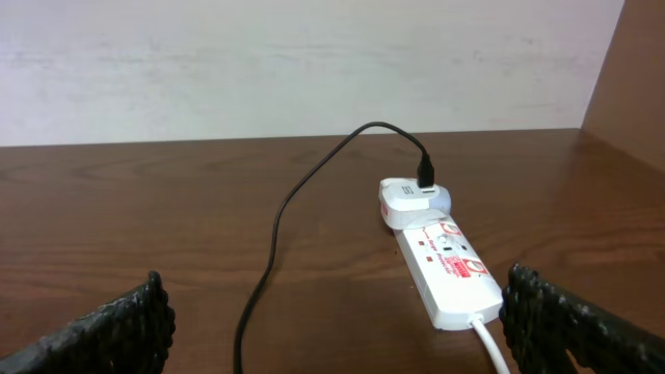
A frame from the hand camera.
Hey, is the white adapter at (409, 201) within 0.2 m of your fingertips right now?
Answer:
no
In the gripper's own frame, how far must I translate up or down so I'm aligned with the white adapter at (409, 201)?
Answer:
0.086 m down
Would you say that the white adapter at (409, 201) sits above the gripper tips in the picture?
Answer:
yes
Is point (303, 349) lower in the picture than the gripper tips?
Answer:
yes
